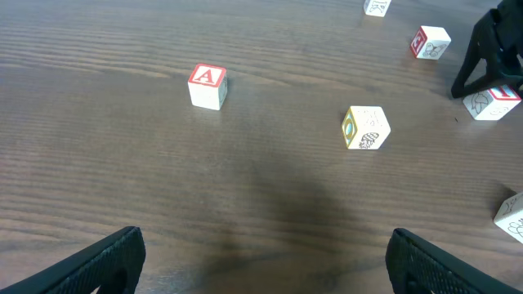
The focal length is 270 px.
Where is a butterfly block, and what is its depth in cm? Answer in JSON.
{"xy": [365, 127], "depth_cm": 23.0}
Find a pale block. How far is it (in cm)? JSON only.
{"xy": [207, 80], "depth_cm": 25.1}
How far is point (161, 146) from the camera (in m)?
0.241
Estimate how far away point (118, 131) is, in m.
0.248
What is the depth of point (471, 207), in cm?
22.6
